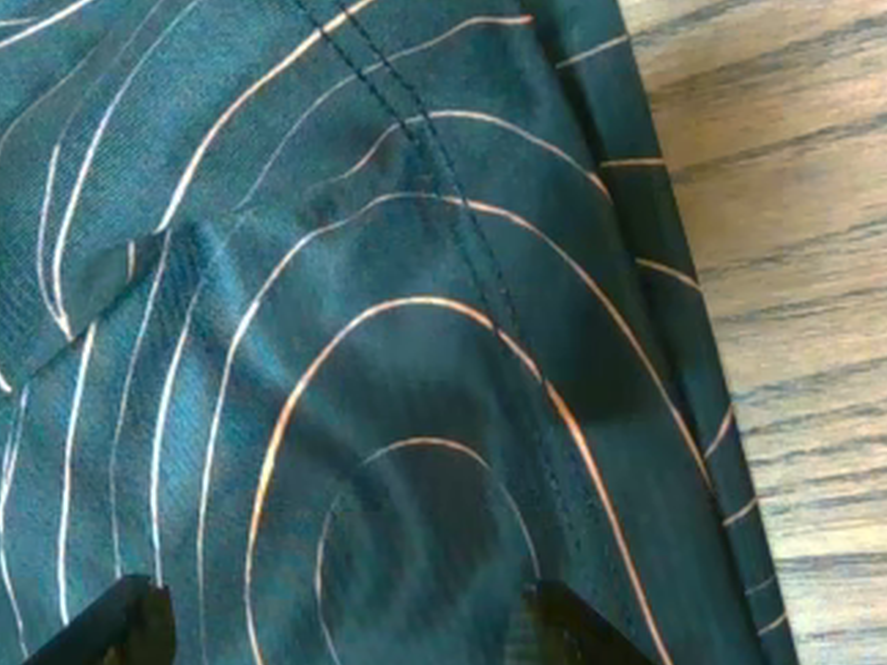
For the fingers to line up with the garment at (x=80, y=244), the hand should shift four centimetres to the left.
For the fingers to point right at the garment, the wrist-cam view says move up.
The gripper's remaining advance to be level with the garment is five centimetres.
